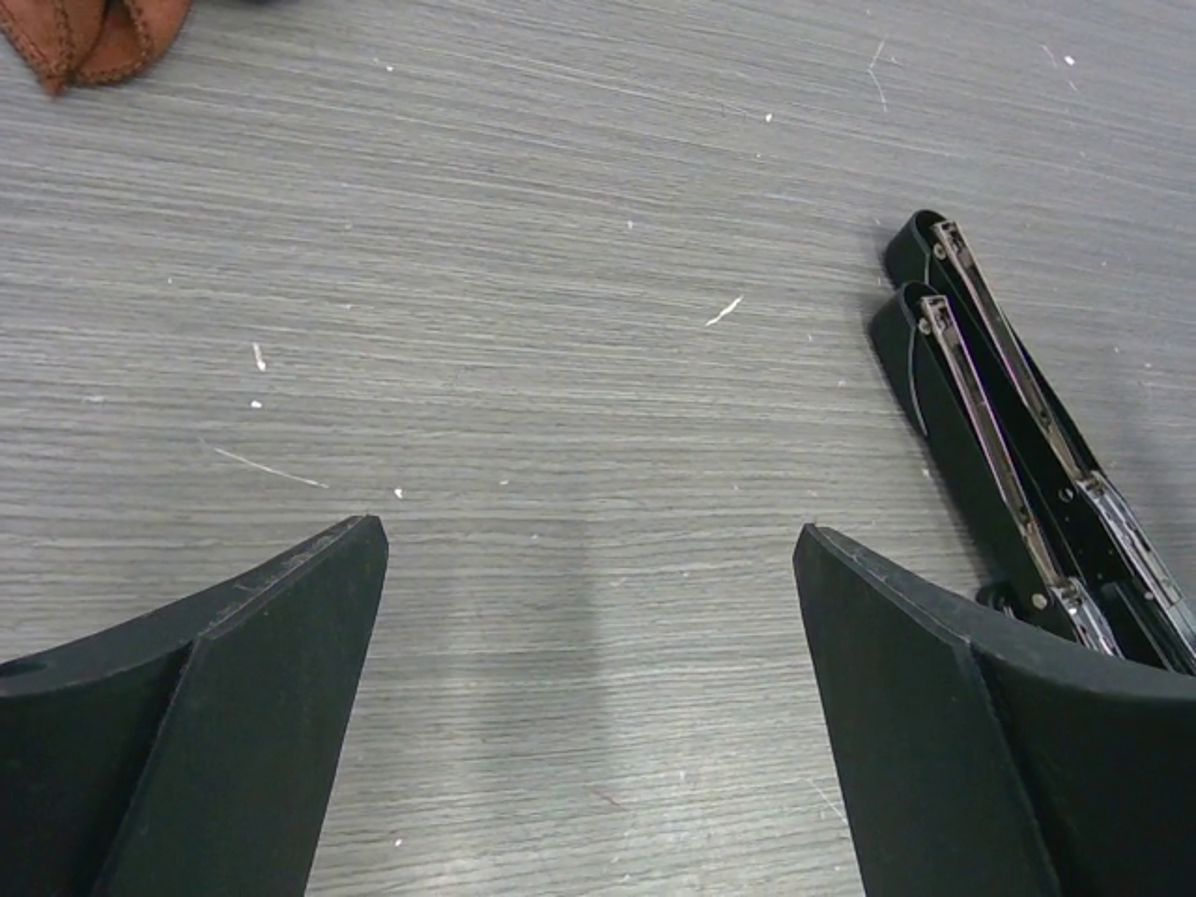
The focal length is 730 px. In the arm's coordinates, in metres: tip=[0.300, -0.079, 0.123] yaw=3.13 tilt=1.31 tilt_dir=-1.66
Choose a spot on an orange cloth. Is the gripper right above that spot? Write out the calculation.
Orange cloth: at (75, 38)
Spot straight below the gripper: (494, 624)
Error right in the picture ≈ -0.165 m
Error up in the picture ≈ 0.187 m
Picture right, in the arm's axes = (cos(yaw), sin(yaw)) = (cos(3.13), sin(3.13)) = (-1.000, 0.012)
Picture up, in the arm's axes = (-sin(yaw), cos(yaw)) = (-0.012, -1.000)
Move = error right × picture right + error up × picture up = -0.165 × (-1.000, 0.012) + 0.187 × (-0.012, -1.000) = (0.163, -0.189) m
Goal = tip + move = (0.300, -0.079) + (0.163, -0.189) = (0.463, -0.268) m
Distance to move = √(0.163² + (-0.189)²) = 0.250 m
Lined up (within 0.02 m)? 0.250 ≥ 0.02, so no
